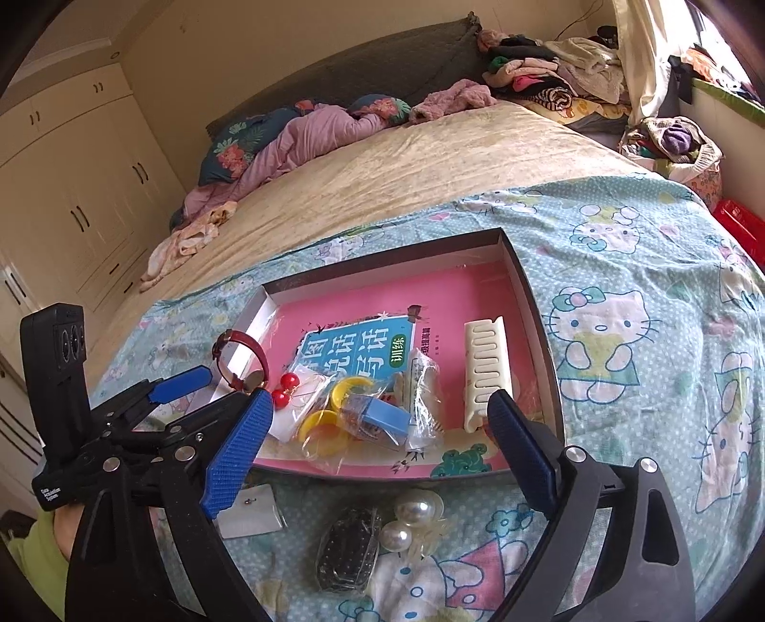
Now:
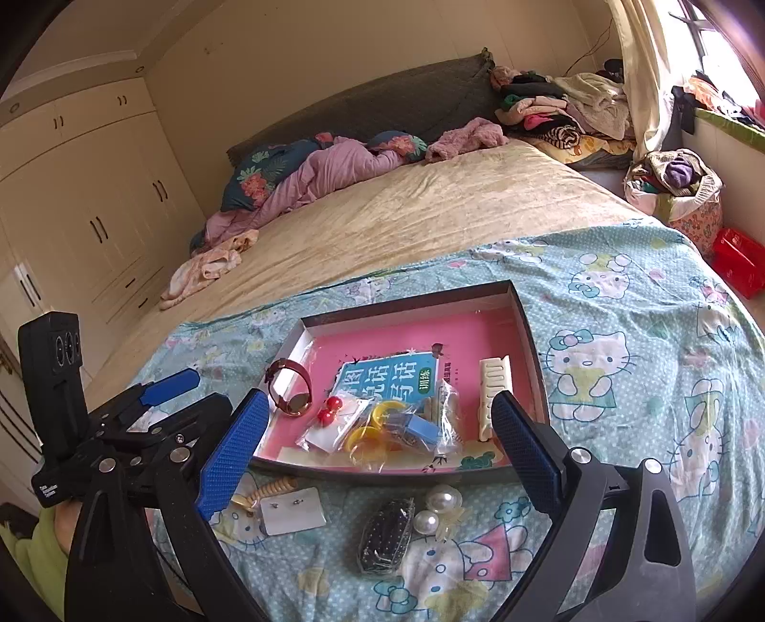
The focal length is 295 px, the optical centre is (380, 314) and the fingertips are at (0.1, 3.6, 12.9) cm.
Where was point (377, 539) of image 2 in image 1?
[336, 554]
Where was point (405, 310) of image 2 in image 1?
[377, 268]
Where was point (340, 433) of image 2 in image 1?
[296, 418]
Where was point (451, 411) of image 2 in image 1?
[428, 391]
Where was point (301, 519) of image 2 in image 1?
[255, 521]
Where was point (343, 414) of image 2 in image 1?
[299, 394]
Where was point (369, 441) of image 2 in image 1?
[327, 430]
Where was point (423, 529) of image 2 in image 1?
[392, 546]
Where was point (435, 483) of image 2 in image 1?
[407, 487]
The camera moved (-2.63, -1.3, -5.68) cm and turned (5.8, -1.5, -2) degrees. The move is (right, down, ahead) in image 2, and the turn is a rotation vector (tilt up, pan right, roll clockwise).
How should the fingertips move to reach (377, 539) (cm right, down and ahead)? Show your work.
Same point in image 1: (336, 554)
Lens distortion: too large to triangulate
Depth by eye ≈ 17.3 cm
Right of the camera ≈ -0.2 cm
Down from the camera ≈ 16.9 cm
From the fingertips = (right, down, depth) - fingertips = (-0.2, 16.9, 17.3) - (0.1, 3.6, 12.9) = (-0.3, 13.3, 4.4) cm
Between the fingers? no
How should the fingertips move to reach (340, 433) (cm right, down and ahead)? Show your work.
Same point in image 1: (296, 418)
Lens distortion: too large to triangulate
Depth by eye ≈ 26.9 cm
Right of the camera ≈ -3.8 cm
Down from the camera ≈ 11.7 cm
From the fingertips = (right, down, depth) - fingertips = (-3.8, 11.7, 26.9) - (0.1, 3.6, 12.9) = (-3.9, 8.1, 14.0) cm
Between the fingers? no
